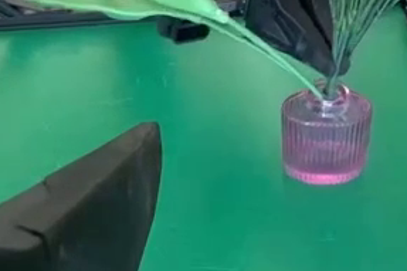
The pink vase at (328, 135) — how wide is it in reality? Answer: About 6.8 cm.
